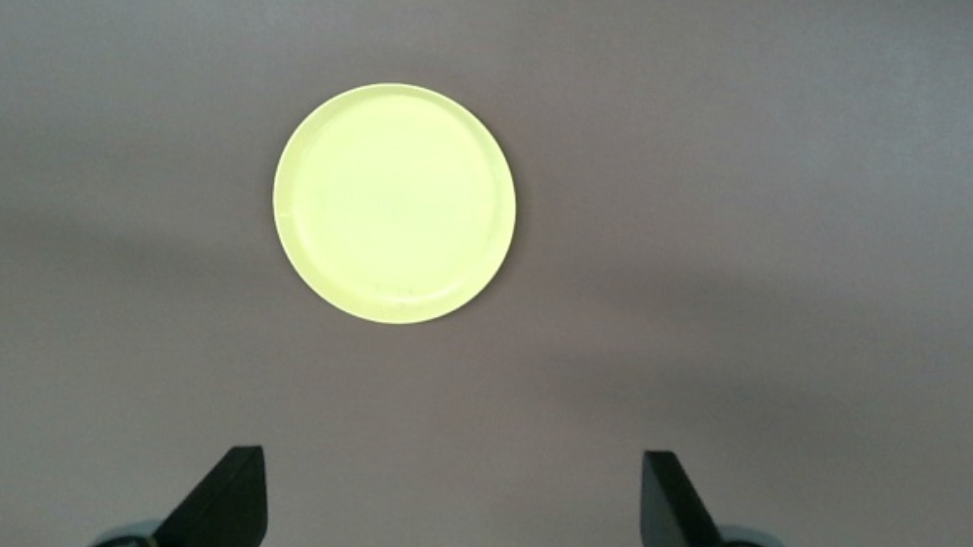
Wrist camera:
Does the extended centerline of the gripper come within 5 centimeters of the yellow plate near (393, 185)? Return a boolean.

false

Along the approach vector, what's the offset from the TCP to the yellow plate near (393, 185)?

~34.7 centimeters

